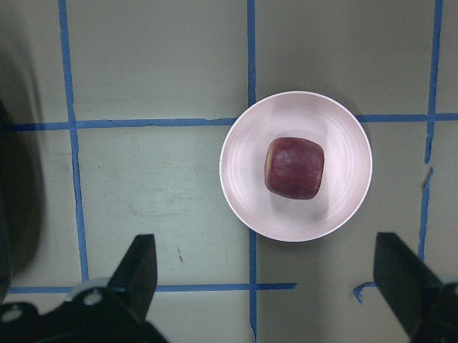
Operator: sideways + vertical offset from gripper axis to the plate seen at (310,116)
Use centimetres. Round it. Return JSON. Count left and up as positive.
Robot: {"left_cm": -8, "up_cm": 2}
Operator: The apple, left or right of the fingertips, and how much? Use centimetres. Round it. Return JSON. Count left as positive.
Robot: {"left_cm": -5}
Operator: The plate — depth? Use centimetres. Round it. Return JSON.
Robot: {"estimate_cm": 48}
Operator: How deep is the apple relative to the fingertips, in the gripper's pointing direction? Use centimetres. Round it. Return JSON.
Robot: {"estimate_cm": 26}
